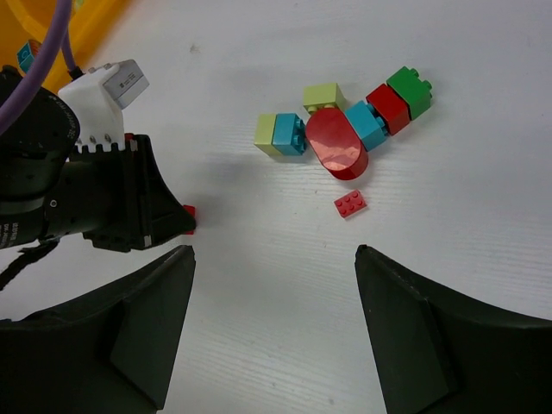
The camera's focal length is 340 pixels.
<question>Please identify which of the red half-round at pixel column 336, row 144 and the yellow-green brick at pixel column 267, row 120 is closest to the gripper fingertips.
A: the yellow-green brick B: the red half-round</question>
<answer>B</answer>
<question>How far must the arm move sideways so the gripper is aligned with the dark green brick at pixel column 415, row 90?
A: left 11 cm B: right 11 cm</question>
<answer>B</answer>
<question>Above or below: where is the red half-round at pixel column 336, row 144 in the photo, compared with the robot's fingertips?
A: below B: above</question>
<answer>B</answer>
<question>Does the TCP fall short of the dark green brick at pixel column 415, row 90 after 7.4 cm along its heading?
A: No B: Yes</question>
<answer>B</answer>
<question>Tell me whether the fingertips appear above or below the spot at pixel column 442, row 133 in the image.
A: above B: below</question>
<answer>B</answer>
